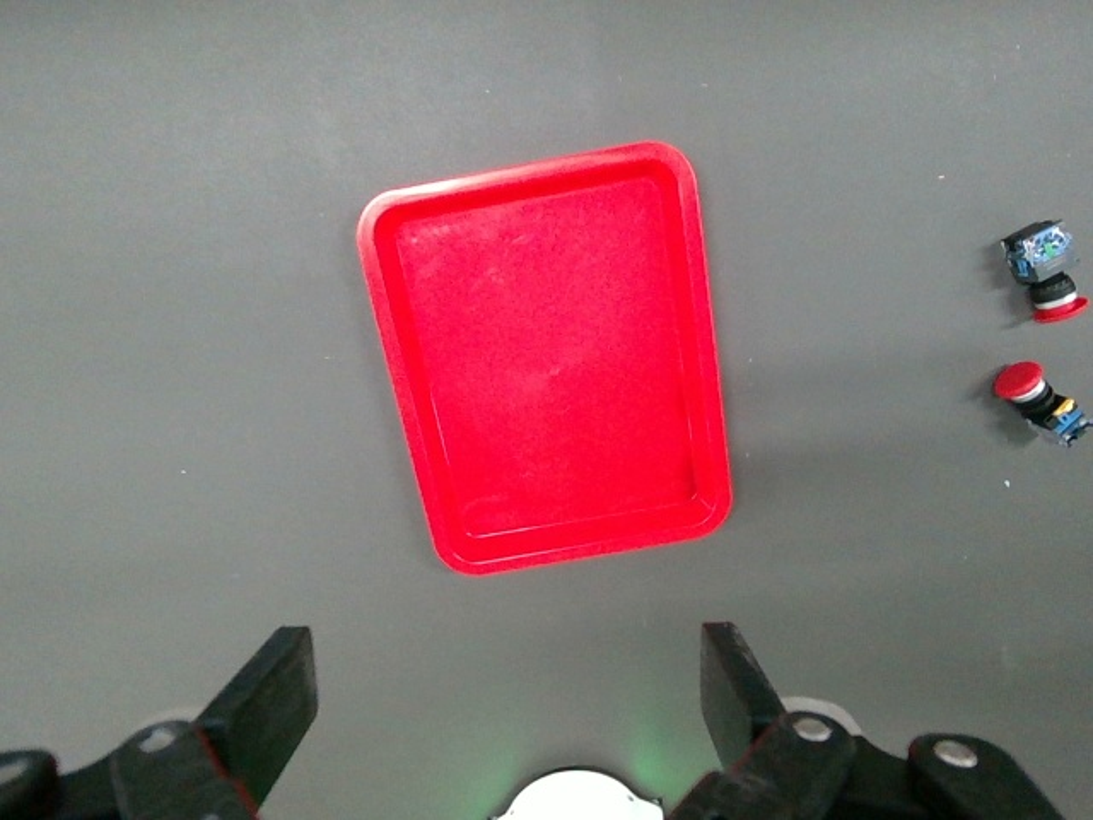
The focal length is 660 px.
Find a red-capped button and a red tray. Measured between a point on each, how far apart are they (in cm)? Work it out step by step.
Red-capped button: pixel (1018, 380), depth ≈ 56.1 cm
Red tray: pixel (540, 289), depth ≈ 55.0 cm
Offset in the image plane ≈ 41.5 cm
Depth offset = 56.1 - 55.0 = 1.1 cm
Distance = √(offset in the image plane² + depth offset²) = √(41.5² + 1.1²) = 41.5 cm
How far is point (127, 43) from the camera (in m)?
0.492
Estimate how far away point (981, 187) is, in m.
0.536
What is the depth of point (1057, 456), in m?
0.603
